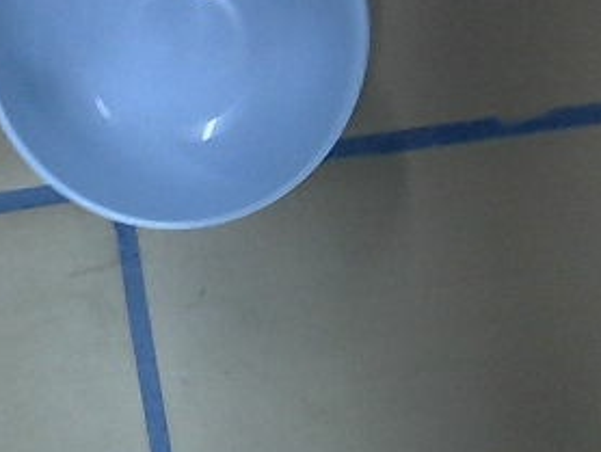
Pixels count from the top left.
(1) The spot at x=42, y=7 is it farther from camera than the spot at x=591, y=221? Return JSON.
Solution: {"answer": false}
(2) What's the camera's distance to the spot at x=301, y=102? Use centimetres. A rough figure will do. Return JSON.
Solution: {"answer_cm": 43}
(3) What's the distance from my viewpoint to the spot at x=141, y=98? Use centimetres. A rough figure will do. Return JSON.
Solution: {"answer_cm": 45}
